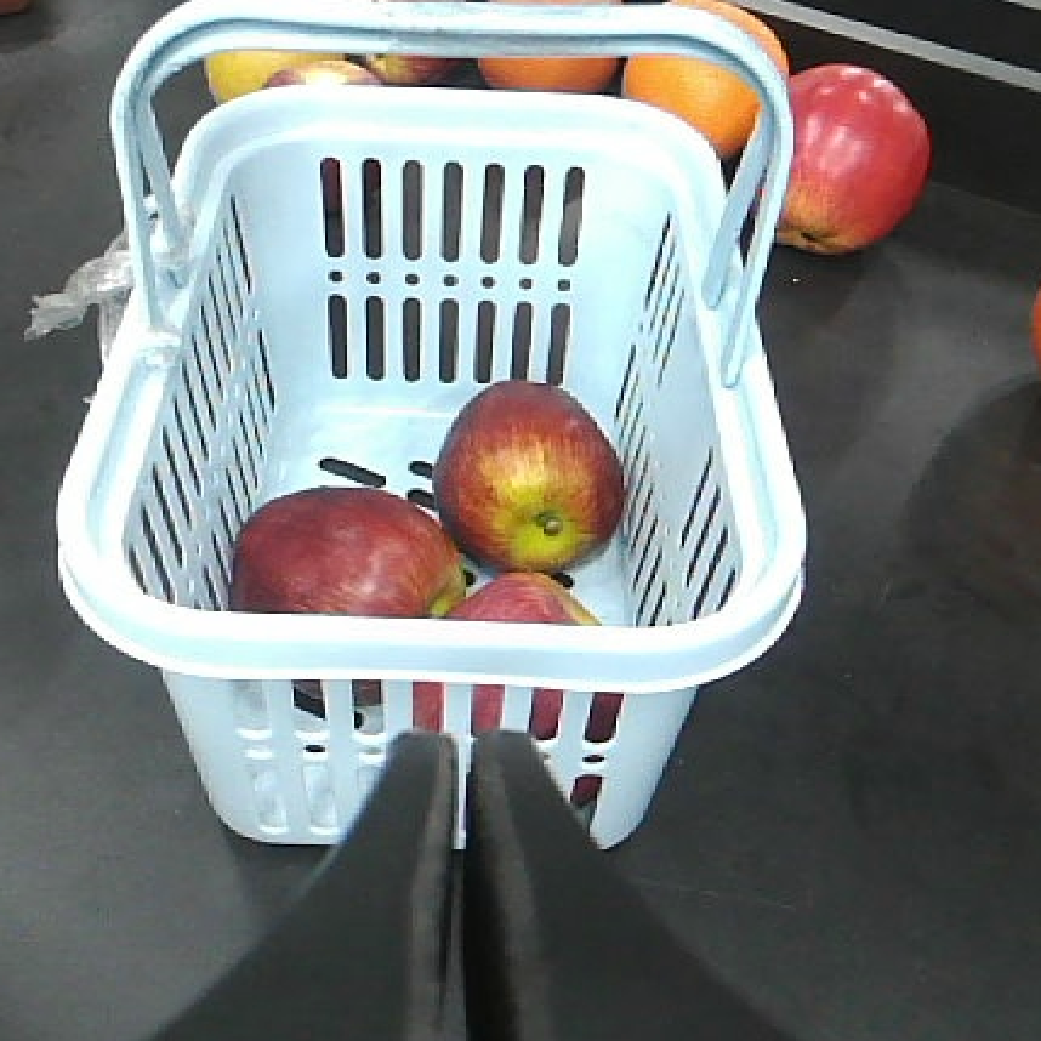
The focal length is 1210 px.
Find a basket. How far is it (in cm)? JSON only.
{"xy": [355, 256], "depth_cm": 50.8}
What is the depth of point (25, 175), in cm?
71.0
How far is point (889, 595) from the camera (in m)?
0.505
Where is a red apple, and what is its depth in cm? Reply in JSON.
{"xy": [862, 139], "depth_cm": 61.8}
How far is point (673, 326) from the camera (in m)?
0.442
